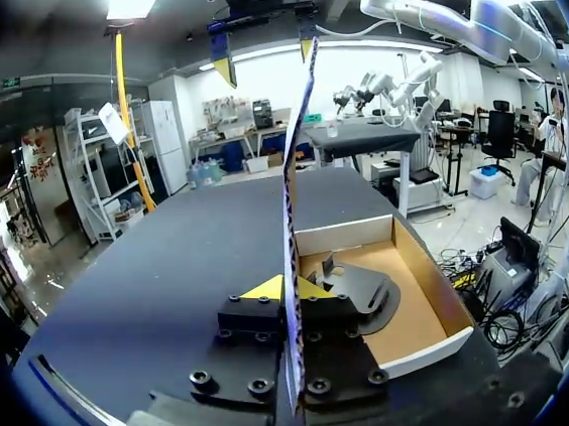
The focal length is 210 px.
tray position in the image: 424,306
the surface at 146,194 or the surface at 360,62 farther away: The surface at 360,62.
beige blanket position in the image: Not in the image.
Distance (the surface at 153,149, the surface at 326,104): 371 cm.
